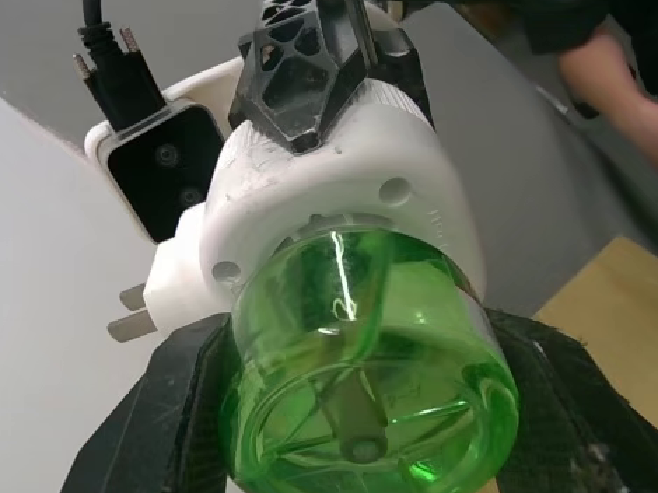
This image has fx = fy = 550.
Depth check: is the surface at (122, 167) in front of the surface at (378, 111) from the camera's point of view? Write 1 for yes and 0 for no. 0
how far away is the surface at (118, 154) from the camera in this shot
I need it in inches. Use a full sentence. From the viewpoint of this photo, the surface at (118, 154) is 7.1 inches away.
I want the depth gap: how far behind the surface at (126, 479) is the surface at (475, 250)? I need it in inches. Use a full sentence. The additional distance from the camera to the surface at (475, 250), beyond the surface at (126, 479), is 1.9 inches.
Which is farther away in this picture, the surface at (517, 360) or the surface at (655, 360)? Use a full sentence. Of the two, the surface at (517, 360) and the surface at (655, 360), the farther is the surface at (655, 360).
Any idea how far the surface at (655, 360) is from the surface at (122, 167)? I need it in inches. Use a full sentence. In the real scene, the surface at (655, 360) and the surface at (122, 167) are separated by 17.6 inches, point to point.
